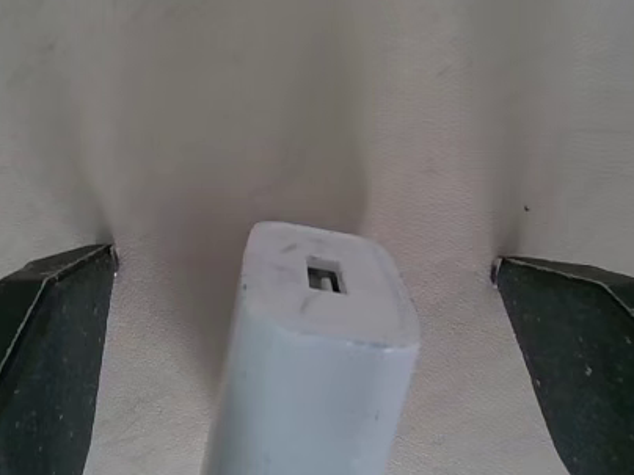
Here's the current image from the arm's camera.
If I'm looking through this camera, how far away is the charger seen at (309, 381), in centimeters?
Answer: Roughly 7.4 cm from the viewpoint.
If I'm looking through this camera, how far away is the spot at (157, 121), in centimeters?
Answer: Roughly 9.6 cm from the viewpoint.
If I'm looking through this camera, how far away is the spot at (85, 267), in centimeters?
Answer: Roughly 8.2 cm from the viewpoint.
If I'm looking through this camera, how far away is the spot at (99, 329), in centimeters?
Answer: Roughly 8.6 cm from the viewpoint.
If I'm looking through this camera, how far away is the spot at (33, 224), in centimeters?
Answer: Roughly 9.9 cm from the viewpoint.
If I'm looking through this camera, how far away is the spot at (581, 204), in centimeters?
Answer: Roughly 10.9 cm from the viewpoint.
